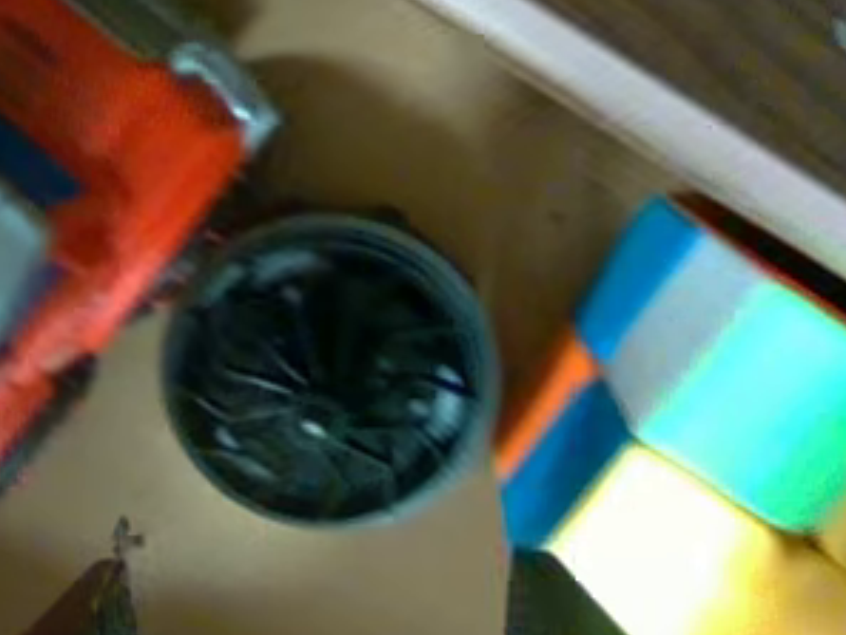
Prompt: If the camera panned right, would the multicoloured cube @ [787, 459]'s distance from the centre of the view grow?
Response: no

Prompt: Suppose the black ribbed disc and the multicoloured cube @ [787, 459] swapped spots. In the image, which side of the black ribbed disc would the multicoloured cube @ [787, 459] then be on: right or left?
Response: left

